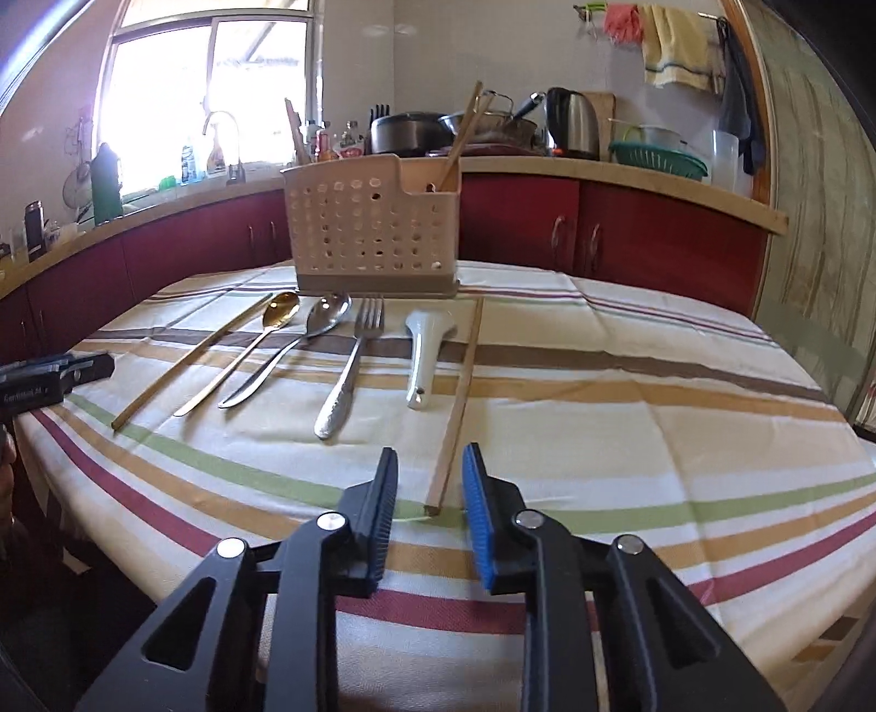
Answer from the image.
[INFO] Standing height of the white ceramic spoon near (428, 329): 19 mm
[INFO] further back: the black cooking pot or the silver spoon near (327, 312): the black cooking pot
